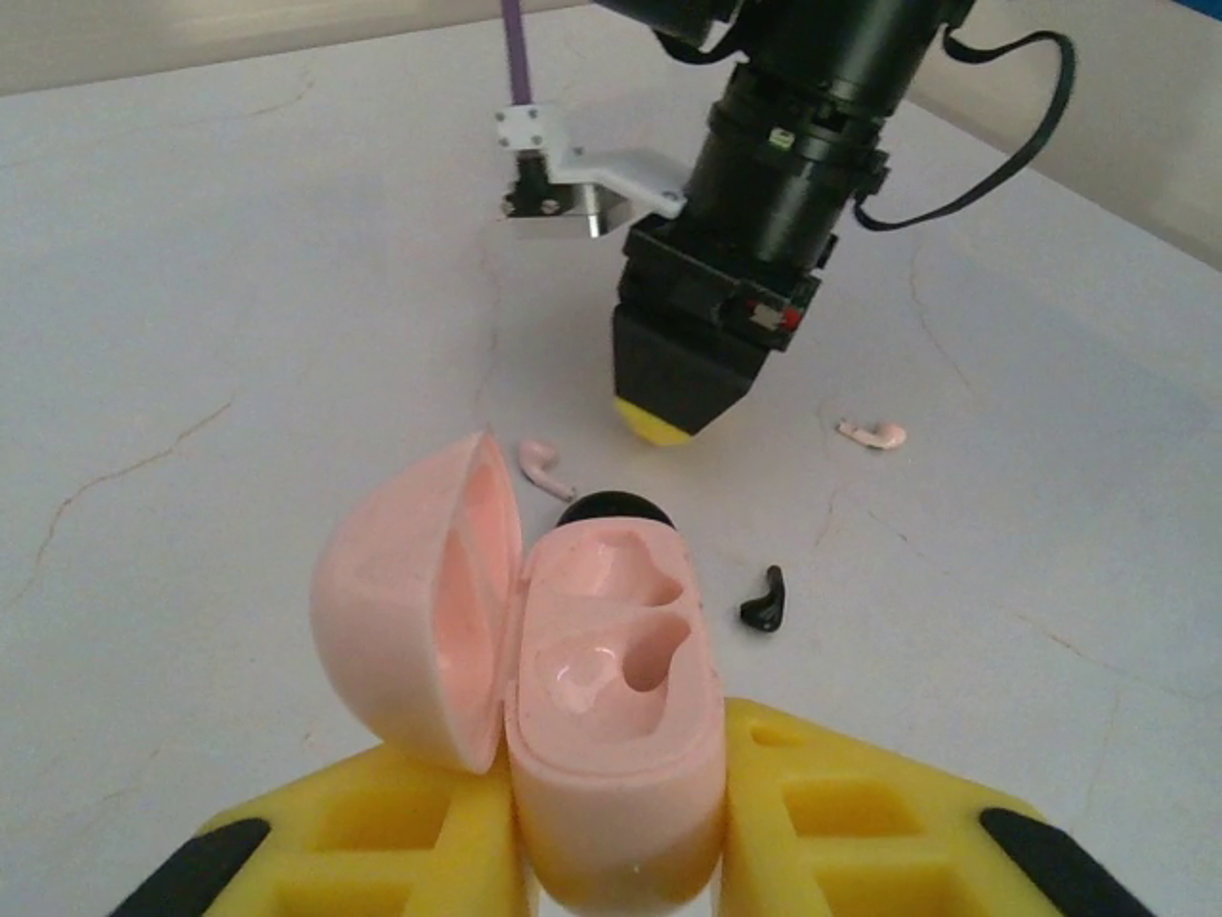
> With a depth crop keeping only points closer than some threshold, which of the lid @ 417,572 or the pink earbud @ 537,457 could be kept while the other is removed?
The lid
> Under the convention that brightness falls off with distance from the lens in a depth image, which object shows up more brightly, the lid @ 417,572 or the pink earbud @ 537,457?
The lid
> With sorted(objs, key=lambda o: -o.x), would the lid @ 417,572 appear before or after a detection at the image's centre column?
After
